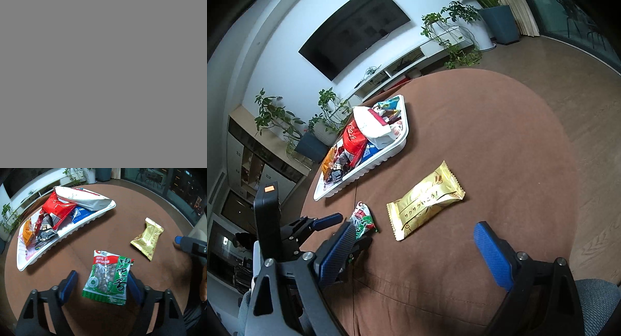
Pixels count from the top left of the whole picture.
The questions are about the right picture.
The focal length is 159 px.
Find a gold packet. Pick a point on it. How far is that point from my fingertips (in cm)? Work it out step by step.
Where the fingertips would meet: pixel (415, 222), depth ≈ 12.9 cm
Gold packet: pixel (427, 199), depth ≈ 16.1 cm
Forward = object depth - fingertip depth = 16.1 - 12.9 = 3.2 cm
Right of the fingertips ≈ 1.2 cm
Down from the fingertips ≈ -1.5 cm
Distance = sqrt(forward^2 + right^2 + down^2) = sqrt(3.2^2 + 1.2^2 + (-1.5)^2) = 3.7 cm
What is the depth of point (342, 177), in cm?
29.5
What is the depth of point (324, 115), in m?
1.953
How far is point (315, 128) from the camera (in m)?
1.968
